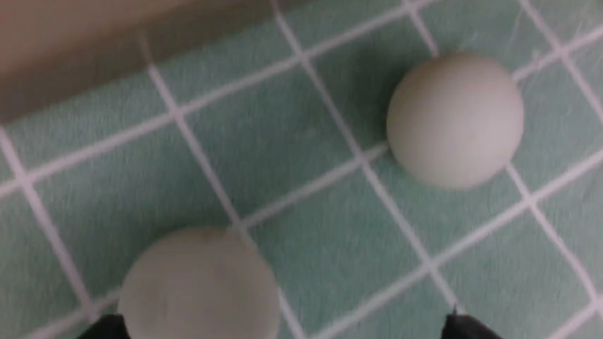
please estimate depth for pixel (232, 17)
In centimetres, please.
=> 19.2 centimetres.
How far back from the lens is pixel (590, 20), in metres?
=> 0.252 metres.
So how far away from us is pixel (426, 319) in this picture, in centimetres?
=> 19.0 centimetres.
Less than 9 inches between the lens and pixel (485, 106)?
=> Yes.
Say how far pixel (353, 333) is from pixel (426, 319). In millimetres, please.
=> 24 millimetres.
